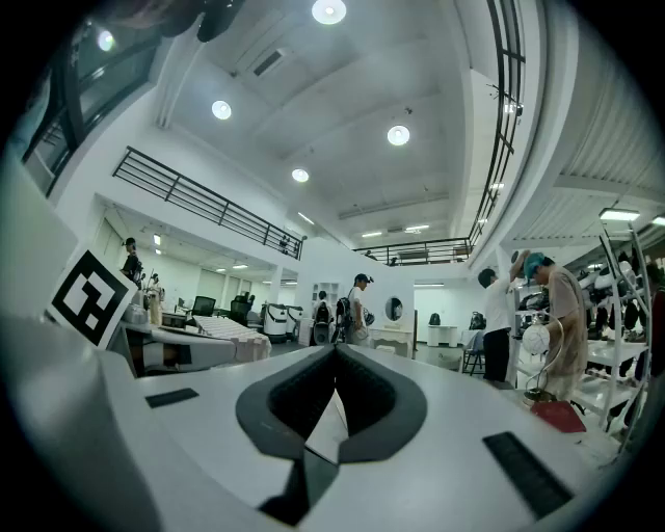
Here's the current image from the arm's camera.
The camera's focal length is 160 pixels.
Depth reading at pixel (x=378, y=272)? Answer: 4.08 m
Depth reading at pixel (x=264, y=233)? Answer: 4.76 m
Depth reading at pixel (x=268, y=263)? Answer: 4.75 m
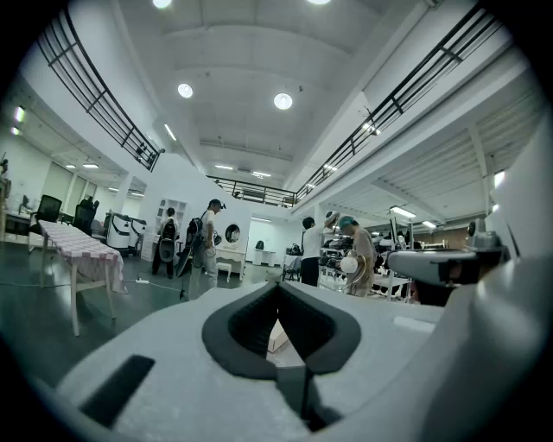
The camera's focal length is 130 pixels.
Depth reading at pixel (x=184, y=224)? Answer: 3.31 m
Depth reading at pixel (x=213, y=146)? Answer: 6.29 m
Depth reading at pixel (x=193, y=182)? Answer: 3.65 m
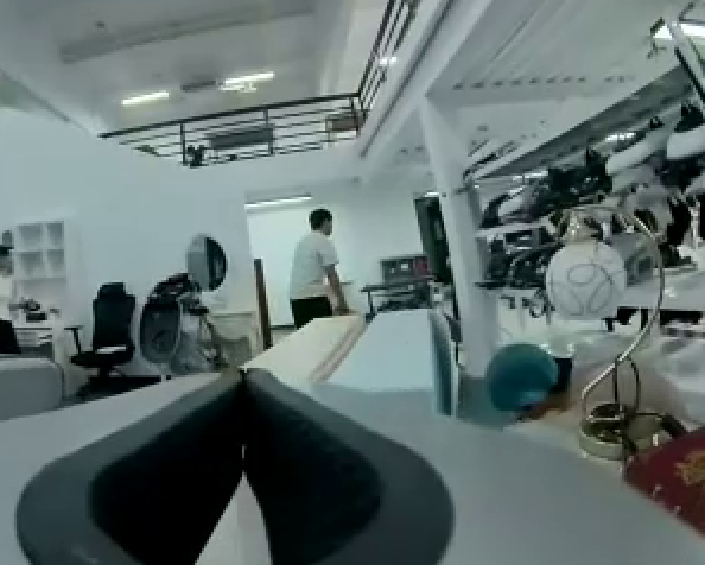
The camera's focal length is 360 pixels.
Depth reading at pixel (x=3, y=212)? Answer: 2.81 m
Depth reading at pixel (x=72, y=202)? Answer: 3.02 m
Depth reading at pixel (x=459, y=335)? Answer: 3.26 m
